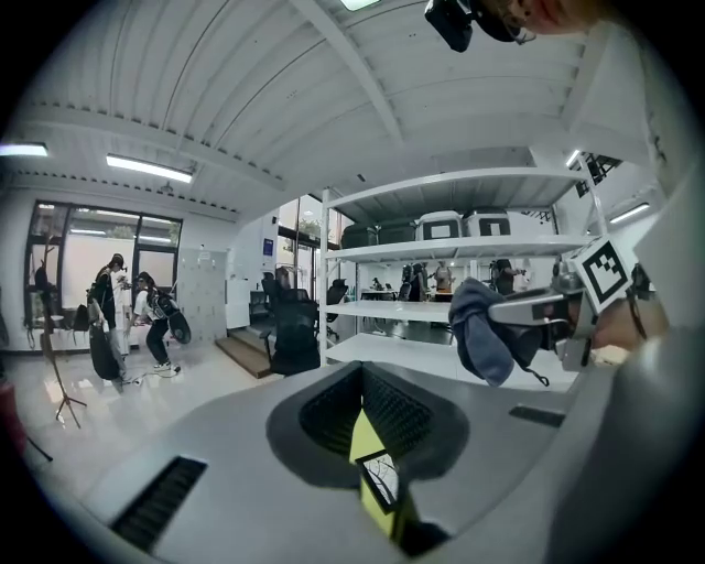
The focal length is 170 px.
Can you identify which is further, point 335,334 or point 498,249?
point 335,334

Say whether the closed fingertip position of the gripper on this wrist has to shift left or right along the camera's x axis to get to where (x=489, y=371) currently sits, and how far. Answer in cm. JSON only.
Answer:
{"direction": "right", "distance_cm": 17.7}

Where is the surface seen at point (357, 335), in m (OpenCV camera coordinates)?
(0.020, 0.559, 1.704)

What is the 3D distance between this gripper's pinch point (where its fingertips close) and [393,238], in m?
1.16

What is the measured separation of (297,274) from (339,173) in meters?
3.84

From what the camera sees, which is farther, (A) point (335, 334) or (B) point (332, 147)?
(A) point (335, 334)

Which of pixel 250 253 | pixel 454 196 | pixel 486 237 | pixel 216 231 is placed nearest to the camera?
pixel 486 237

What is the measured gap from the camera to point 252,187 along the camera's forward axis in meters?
2.41

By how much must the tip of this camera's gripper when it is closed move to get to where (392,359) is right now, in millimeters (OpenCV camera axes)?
(263, 513, 1027)

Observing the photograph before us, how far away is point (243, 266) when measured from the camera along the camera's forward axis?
11.125 ft

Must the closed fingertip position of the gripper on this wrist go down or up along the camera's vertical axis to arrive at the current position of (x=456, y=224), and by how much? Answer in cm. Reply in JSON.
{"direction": "up", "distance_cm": 43.0}

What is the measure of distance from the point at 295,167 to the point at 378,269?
17.945 feet

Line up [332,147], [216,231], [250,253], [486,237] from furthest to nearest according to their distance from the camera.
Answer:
[250,253], [216,231], [332,147], [486,237]

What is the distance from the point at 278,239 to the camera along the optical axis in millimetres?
4542

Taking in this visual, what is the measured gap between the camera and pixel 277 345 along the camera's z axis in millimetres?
1684

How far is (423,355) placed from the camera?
3.890ft

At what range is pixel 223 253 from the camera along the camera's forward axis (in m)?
2.82

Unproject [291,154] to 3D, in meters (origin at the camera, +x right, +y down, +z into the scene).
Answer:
(-0.838, -1.673, 1.777)

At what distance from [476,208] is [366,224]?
81.0 centimetres

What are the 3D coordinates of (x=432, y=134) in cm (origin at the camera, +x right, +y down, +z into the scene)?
(82.3, -158.8, 133.8)

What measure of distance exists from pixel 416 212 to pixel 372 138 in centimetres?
110.4

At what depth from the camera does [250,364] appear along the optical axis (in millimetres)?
1907

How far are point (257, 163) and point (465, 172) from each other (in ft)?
8.19

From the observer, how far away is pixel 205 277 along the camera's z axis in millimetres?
2506

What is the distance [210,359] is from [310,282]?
4011 millimetres

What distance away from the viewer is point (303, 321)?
6.149ft

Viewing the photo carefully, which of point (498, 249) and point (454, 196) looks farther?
point (454, 196)
